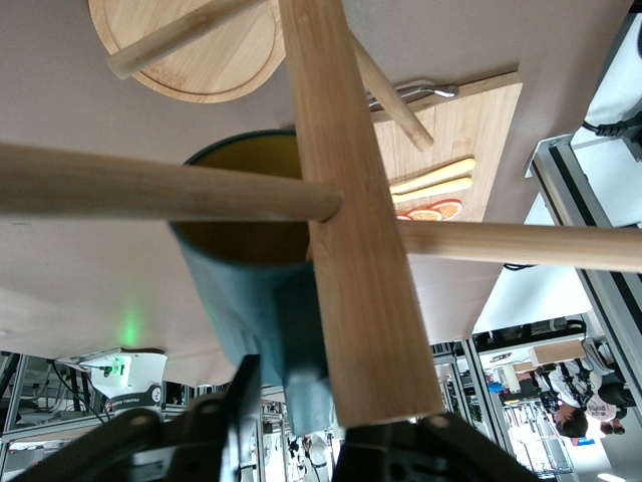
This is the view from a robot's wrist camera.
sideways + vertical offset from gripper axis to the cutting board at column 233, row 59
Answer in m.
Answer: 0.064 meters to the left / 0.199 meters up
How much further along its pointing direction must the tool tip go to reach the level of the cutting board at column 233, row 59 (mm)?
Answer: 168 millimeters
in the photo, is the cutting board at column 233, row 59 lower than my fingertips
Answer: no
